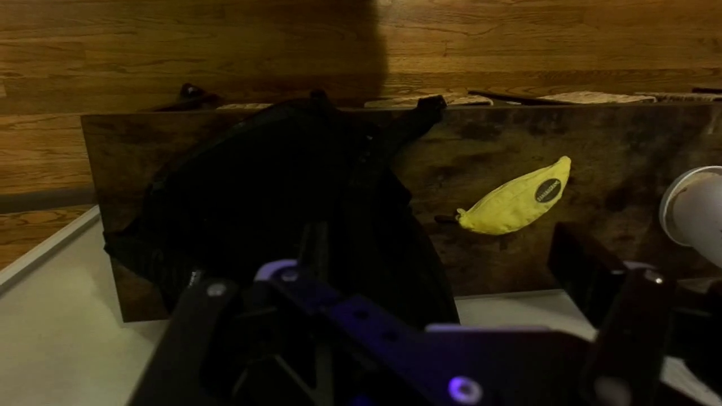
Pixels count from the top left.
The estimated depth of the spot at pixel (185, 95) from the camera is 130 cm.
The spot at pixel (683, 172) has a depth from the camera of 76 cm.
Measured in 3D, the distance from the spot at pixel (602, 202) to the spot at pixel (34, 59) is 159 cm.
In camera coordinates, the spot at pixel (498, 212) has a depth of 69 cm.
